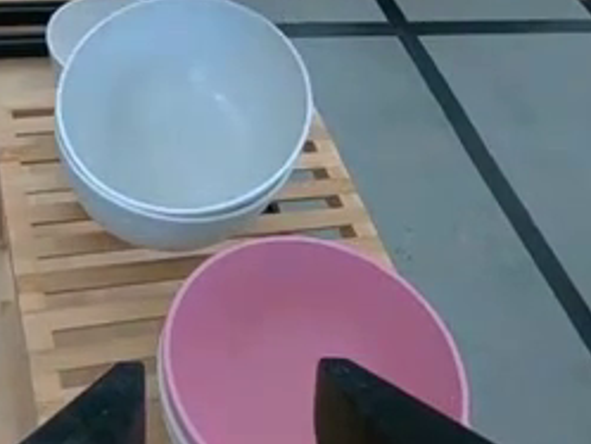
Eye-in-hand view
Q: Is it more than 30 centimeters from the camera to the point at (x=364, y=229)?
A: Yes.
